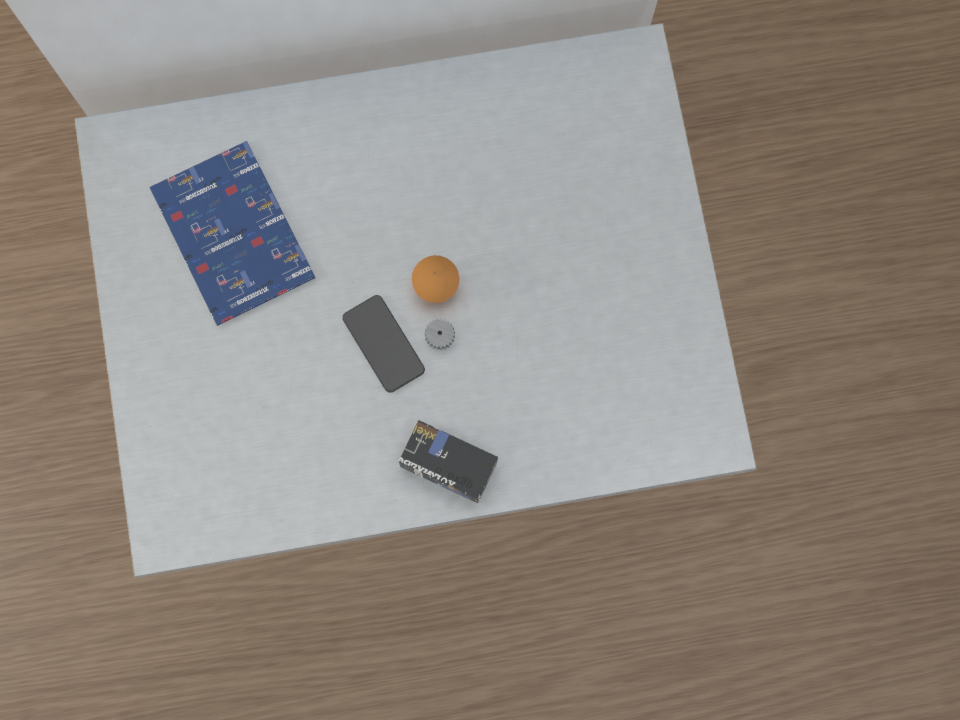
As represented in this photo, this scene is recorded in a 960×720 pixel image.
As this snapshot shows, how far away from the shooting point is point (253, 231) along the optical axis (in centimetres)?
234.6

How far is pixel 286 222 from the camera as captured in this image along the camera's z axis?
2349mm

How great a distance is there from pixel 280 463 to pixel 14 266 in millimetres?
1294

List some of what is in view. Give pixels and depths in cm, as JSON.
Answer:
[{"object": "gear", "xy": [439, 339], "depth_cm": 230.6}, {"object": "box", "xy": [448, 461], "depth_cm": 221.9}]

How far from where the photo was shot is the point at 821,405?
3258 millimetres

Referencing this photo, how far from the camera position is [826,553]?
10.490 feet

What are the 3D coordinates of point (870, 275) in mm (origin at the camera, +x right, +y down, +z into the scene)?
(859, -186, 3313)

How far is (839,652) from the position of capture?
315.8 centimetres

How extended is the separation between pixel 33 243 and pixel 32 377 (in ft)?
0.984

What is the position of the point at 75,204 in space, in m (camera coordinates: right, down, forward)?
(-0.895, -0.344, 3.330)

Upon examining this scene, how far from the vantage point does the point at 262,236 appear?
2.345m

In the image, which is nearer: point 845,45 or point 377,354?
point 377,354

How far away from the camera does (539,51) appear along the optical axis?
7.930 feet

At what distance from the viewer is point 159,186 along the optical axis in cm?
235.9

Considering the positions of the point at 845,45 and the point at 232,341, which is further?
the point at 845,45

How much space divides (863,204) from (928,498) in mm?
662

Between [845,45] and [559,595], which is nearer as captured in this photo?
[559,595]

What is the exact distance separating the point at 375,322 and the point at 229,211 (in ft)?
0.952
